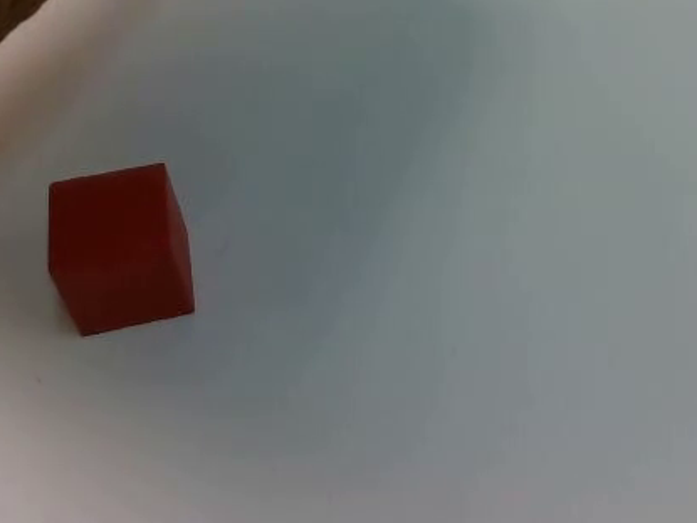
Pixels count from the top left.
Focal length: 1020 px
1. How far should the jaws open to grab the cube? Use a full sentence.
The estimated width of the cube is 2 in.
